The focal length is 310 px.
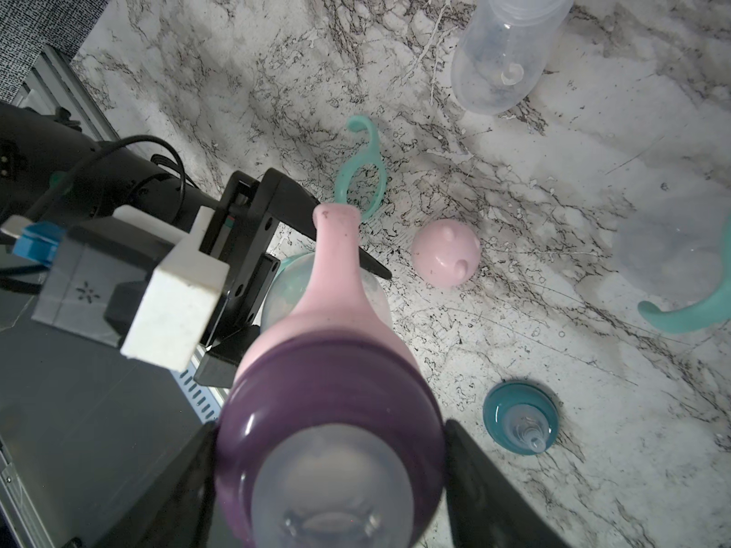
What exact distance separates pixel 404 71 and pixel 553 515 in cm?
46.5

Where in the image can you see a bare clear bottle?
(507,51)

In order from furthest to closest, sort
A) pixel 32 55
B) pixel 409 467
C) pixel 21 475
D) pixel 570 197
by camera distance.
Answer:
pixel 21 475
pixel 32 55
pixel 570 197
pixel 409 467

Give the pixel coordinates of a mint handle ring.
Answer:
(362, 175)

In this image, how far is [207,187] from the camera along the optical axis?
38.8 cm

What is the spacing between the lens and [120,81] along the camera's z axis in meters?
0.403

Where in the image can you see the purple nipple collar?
[327,394]

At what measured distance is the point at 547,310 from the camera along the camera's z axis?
33.5 centimetres

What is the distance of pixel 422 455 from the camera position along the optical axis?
0.078 metres

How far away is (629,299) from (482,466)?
1.103 ft

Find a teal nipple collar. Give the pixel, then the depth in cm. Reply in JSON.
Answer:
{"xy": [521, 417], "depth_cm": 31.8}

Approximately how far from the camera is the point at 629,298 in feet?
1.063

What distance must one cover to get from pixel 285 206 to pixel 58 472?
63.5 centimetres

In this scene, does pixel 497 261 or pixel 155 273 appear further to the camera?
pixel 497 261

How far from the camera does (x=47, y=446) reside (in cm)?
45.2

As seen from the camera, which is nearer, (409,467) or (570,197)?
(409,467)

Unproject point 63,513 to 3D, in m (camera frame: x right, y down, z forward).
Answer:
(-0.486, 0.362, 0.450)

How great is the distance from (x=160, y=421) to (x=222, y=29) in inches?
20.01

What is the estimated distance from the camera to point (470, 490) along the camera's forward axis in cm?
7.2

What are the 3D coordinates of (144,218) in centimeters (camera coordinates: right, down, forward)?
(-8.8, -2.0, 11.2)

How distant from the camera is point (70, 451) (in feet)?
1.455

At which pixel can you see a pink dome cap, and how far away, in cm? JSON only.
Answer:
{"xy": [444, 254], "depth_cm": 29.7}

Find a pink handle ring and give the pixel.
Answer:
(334, 280)
